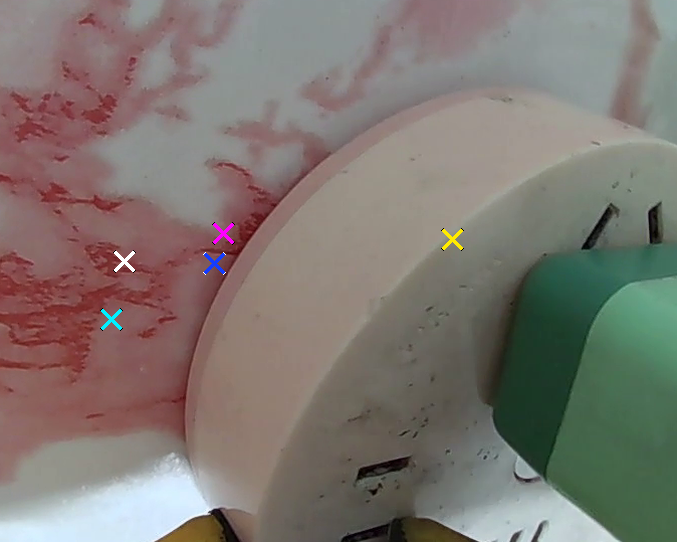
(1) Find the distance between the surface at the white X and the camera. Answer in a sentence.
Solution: The surface at the white X sits about 8.6 cm away.
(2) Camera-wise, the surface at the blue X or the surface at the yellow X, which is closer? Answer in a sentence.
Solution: It looks like the surface at the yellow X is nearer.
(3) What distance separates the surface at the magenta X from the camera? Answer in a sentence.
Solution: The depth is 9.2 cm.
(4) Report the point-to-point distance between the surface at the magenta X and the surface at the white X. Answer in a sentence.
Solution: My estimate is 1.4 cm.
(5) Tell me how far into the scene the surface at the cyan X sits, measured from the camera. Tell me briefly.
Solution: 8.8 cm or so.
